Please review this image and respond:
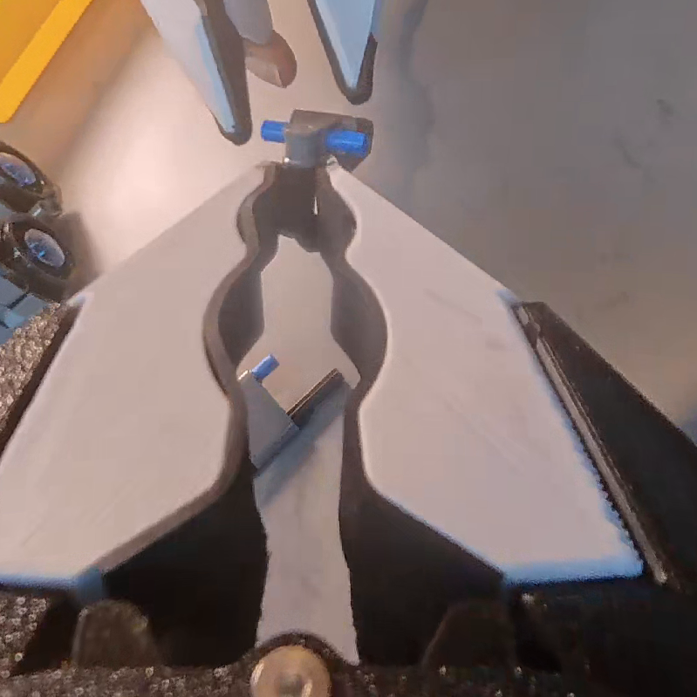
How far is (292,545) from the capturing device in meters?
0.195

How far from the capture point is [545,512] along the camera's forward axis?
0.243ft

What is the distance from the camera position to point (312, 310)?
0.223 metres

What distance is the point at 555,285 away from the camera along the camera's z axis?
204 mm

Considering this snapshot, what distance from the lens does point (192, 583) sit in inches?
2.94

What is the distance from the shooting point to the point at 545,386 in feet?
0.286

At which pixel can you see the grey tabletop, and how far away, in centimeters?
[608, 132], 21.9 centimeters

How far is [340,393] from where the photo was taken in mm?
209

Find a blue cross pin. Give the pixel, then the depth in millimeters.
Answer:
(345,142), 147 millimeters
